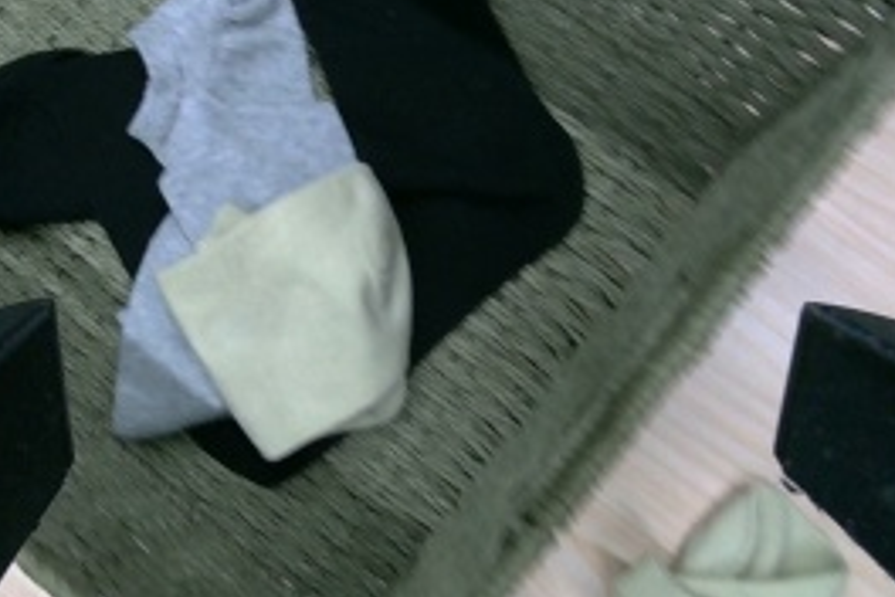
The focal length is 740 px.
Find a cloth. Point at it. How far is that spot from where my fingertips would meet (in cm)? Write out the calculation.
Where the fingertips would meet: at (413, 320), depth ≈ 11.2 cm
Cloth: at (289, 293), depth ≈ 25.7 cm
Forward = object depth - fingertip depth = 25.7 - 11.2 = 14.5 cm
Right of the fingertips ≈ -3.1 cm
Down from the fingertips ≈ -0.1 cm
Distance = √(forward² + right² + down²) = √(14.5² + (-3.1)² + (-0.1)²) = 14.8 cm
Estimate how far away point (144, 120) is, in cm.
28.2
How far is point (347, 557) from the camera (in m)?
0.279
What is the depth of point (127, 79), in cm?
29.3
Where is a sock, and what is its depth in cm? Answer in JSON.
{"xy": [232, 123], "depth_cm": 28.3}
